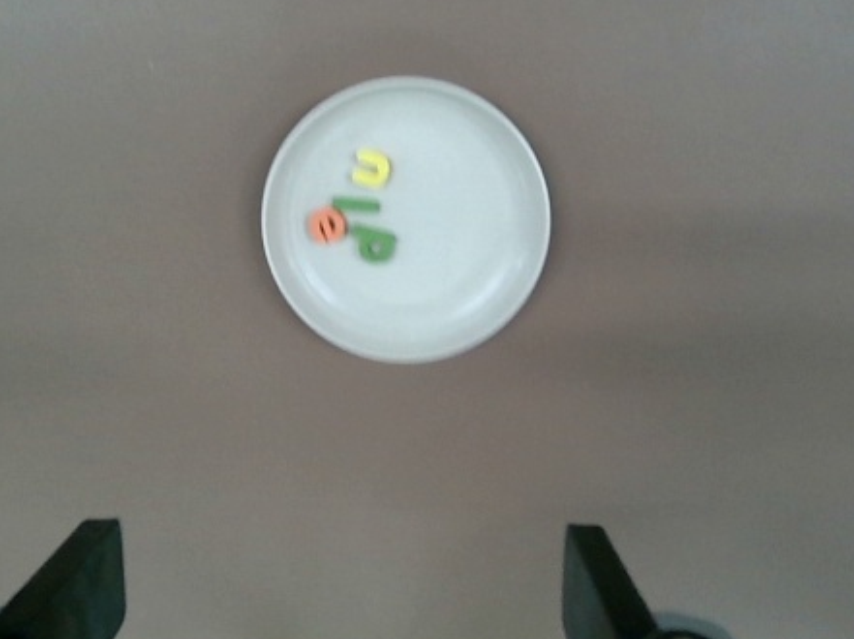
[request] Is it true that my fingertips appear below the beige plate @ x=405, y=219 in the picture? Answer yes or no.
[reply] yes
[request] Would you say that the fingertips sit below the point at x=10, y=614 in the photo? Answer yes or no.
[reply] no
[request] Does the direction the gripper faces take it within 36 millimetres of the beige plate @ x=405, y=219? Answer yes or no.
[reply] no
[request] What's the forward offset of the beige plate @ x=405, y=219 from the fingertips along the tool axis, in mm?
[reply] around 382 millimetres
